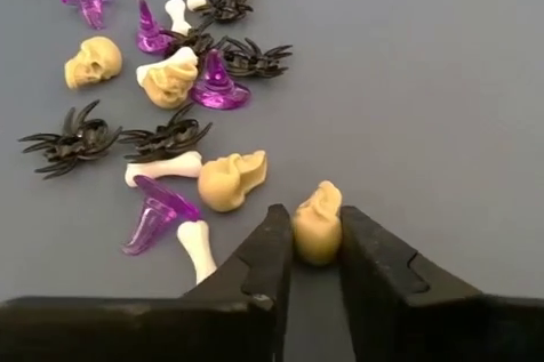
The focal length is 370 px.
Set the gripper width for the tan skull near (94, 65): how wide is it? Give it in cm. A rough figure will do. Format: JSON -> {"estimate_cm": 2}
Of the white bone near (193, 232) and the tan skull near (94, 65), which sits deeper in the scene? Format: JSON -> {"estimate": "tan skull"}
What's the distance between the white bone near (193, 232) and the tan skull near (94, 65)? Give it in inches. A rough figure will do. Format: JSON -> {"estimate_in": 3}
